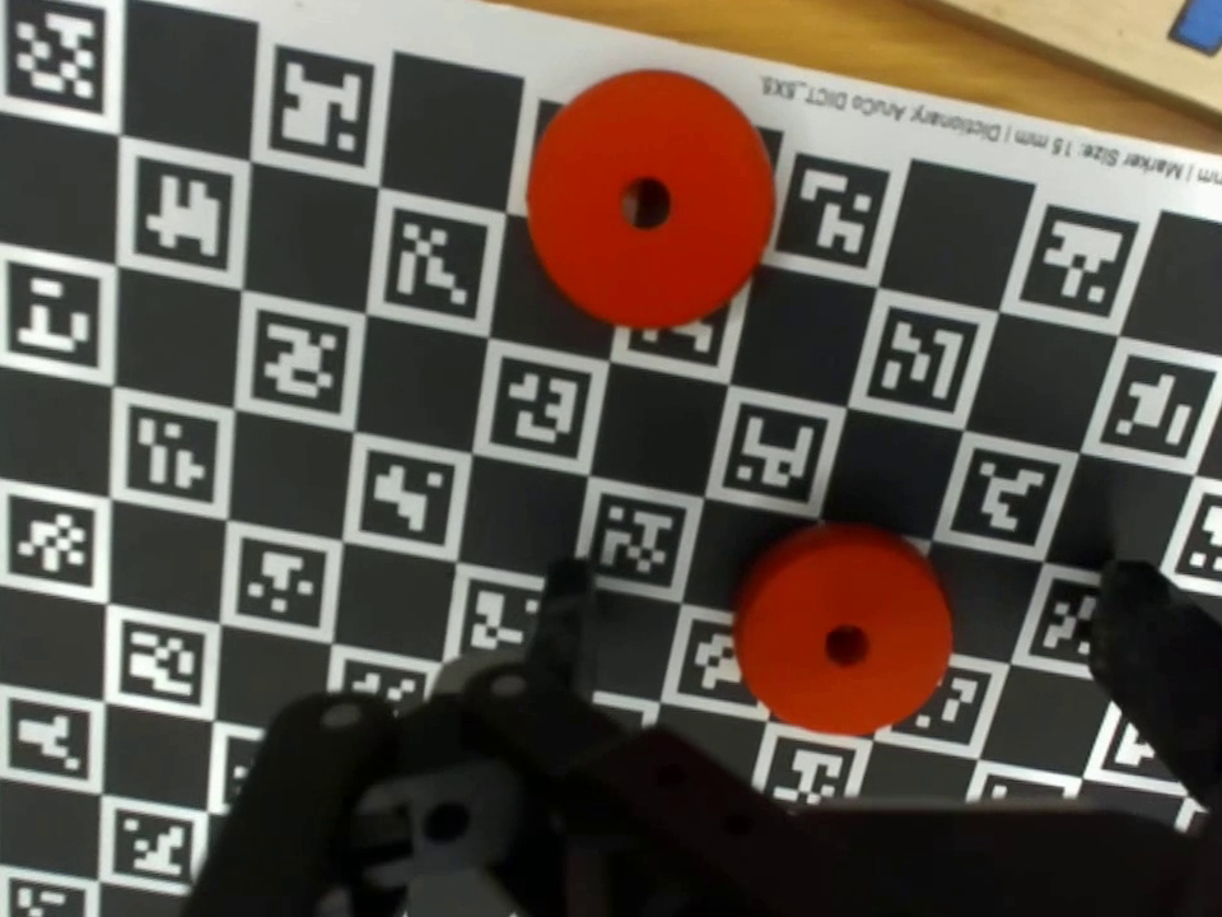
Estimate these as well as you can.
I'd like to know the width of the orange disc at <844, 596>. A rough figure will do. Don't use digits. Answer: Three centimetres.
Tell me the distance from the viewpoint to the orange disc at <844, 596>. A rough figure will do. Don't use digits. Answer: Fifteen centimetres.
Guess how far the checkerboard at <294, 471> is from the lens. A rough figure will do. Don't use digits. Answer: Sixteen centimetres.
